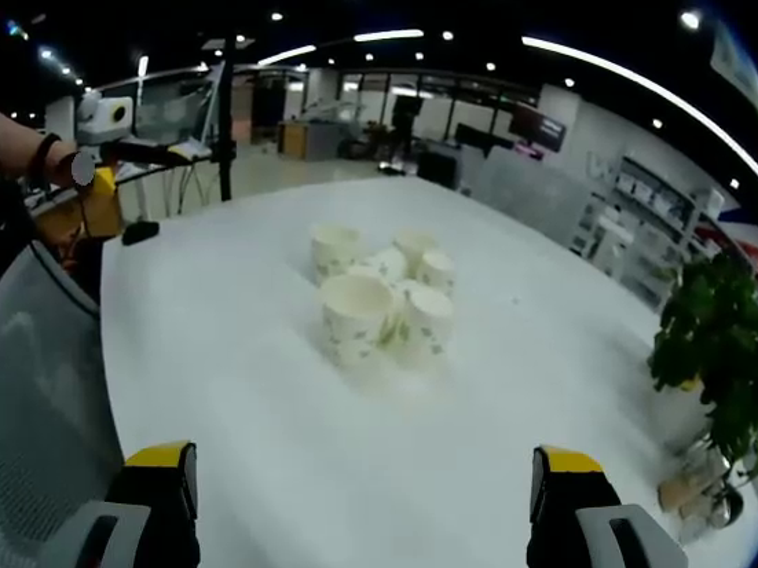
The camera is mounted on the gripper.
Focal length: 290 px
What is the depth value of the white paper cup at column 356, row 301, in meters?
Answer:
0.286 m
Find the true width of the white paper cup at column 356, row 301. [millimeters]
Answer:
65 mm
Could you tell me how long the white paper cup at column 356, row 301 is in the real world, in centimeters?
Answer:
9.1 cm
